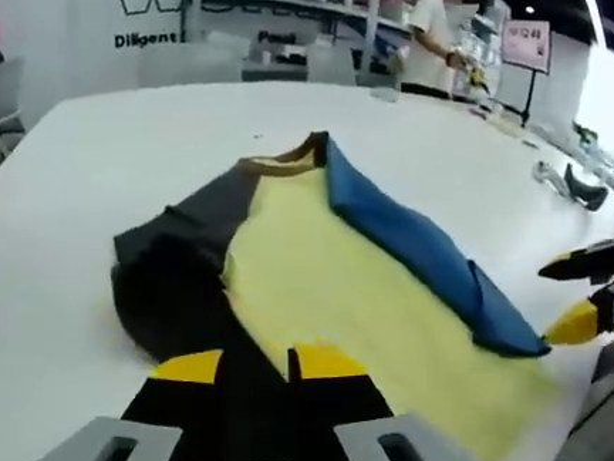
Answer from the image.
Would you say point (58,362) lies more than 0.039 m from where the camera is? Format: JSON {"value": true}
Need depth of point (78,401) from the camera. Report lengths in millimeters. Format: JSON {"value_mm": 91}
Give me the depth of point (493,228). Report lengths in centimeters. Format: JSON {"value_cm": 26.4}
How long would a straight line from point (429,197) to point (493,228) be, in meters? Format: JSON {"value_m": 0.084}
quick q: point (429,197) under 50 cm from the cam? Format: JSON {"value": true}
